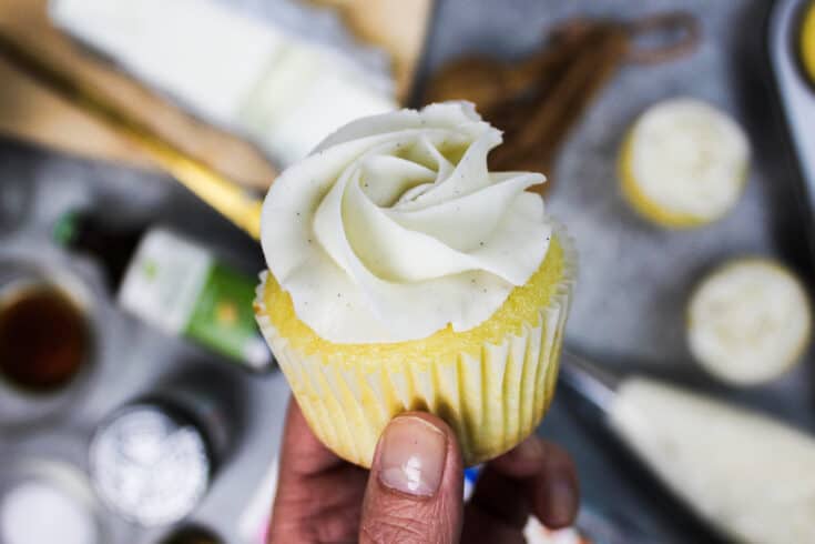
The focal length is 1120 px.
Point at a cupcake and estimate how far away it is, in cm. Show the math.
Location: (415, 282)
Endpoints: (365, 119), (468, 462)
Apparent size = sqrt((468 - 365)**2 + (462 - 119)**2) = 358 px
Actual size ~ 8.5 cm
Distance from the camera = focal length * actual size / apparent size = 1120 * 8.5 / 358 = 26.6 cm
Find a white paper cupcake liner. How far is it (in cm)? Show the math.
Location: (437, 389)
Endpoints: (297, 402), (557, 364)
Apparent size = sqrt((557 - 297)**2 + (402 - 364)**2) = 263 px
Actual size ~ 6.4 cm
Distance from the camera = focal length * actual size / apparent size = 1120 * 6.4 / 263 = 27.3 cm
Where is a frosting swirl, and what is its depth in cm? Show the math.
Location: (401, 227)
Endpoints: (266, 258), (539, 198)
Apparent size = sqrt((539 - 266)**2 + (258 - 198)**2) = 280 px
Actual size ~ 6.6 cm
Distance from the camera = focal length * actual size / apparent size = 1120 * 6.6 / 280 = 26.4 cm
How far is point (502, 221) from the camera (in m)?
0.271
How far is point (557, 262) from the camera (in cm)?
27.8
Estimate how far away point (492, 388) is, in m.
0.273
